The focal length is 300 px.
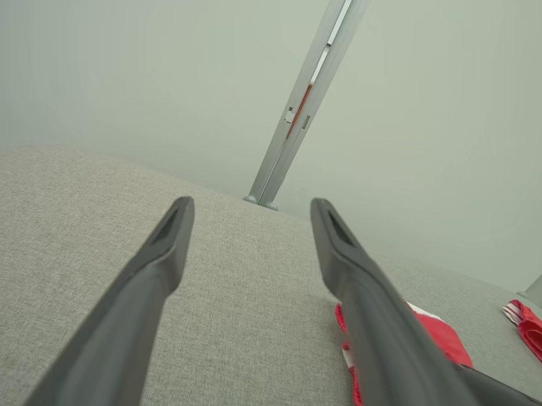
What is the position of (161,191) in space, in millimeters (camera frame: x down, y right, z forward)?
(-18, -158, 411)

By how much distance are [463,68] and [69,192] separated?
85.7 centimetres

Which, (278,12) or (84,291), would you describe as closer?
(84,291)

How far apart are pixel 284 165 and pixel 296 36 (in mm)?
311

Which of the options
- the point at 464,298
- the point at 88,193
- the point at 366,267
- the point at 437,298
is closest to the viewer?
the point at 366,267

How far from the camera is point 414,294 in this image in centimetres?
44.2

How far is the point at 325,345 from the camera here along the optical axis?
0.287 metres

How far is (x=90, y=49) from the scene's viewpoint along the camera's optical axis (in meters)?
0.623

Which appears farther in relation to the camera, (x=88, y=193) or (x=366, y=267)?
(x=88, y=193)

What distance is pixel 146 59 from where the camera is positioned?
64.4cm

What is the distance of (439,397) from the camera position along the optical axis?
0.054 meters

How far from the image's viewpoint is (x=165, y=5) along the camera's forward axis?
0.597 meters

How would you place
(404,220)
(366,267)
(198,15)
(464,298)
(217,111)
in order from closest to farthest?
1. (366,267)
2. (464,298)
3. (198,15)
4. (217,111)
5. (404,220)

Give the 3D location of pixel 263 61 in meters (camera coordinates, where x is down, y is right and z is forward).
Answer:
(-0.332, -0.016, 0.669)

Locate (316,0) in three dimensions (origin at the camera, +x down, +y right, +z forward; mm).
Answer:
(-442, 99, 621)

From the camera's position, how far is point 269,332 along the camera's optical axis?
27.3 cm

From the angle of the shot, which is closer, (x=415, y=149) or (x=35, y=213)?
(x=35, y=213)

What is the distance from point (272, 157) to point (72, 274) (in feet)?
1.967

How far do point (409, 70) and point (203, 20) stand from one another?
0.495 m

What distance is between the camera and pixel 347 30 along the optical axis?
65.3 centimetres

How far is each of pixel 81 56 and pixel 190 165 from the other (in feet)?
1.199

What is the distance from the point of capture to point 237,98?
2.303 feet

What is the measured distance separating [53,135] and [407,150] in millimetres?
938
